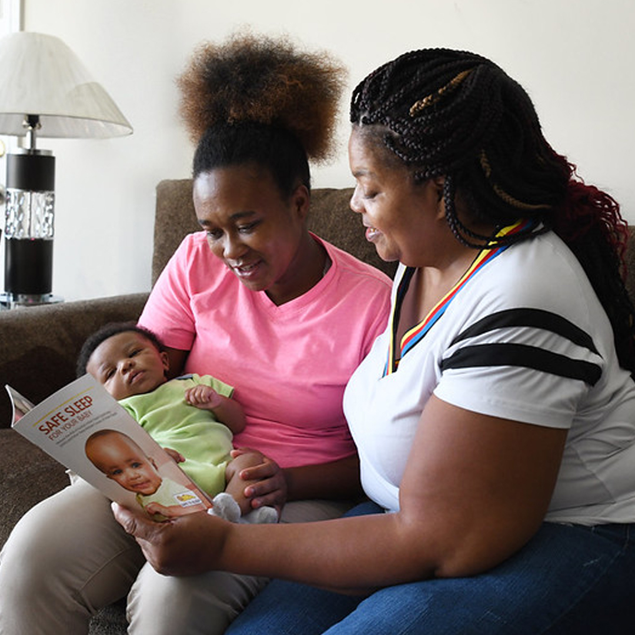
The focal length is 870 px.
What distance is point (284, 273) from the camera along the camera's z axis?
1.55 meters

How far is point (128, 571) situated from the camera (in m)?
1.33

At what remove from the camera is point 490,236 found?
3.58ft

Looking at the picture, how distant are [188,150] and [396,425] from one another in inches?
69.3

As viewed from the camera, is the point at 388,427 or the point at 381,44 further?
the point at 381,44

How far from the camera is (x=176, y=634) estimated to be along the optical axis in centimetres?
117

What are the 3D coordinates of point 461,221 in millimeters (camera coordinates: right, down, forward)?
(179, -119, 1084)

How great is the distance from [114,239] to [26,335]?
3.68 ft

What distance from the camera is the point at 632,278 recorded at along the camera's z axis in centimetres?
150

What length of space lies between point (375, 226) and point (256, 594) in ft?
1.80

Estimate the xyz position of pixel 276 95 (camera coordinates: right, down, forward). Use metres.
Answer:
(-0.07, -0.39, 1.52)

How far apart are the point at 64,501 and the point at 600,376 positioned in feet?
2.67

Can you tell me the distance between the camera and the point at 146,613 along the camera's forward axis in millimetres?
1184

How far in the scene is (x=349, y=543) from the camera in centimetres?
106

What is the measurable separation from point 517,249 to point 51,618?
2.70 feet

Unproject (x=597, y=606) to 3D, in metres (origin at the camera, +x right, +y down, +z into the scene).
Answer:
(0.32, 0.33, 0.98)

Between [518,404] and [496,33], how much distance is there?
1.26 m

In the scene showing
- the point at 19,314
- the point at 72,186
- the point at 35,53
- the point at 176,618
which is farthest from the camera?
the point at 72,186

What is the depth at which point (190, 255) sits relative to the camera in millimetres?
1662

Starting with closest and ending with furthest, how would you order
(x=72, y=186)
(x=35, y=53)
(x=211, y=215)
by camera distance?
1. (x=211, y=215)
2. (x=35, y=53)
3. (x=72, y=186)

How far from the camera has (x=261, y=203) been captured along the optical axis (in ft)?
4.81

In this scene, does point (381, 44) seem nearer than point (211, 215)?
No

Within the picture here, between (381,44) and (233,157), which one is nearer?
(233,157)
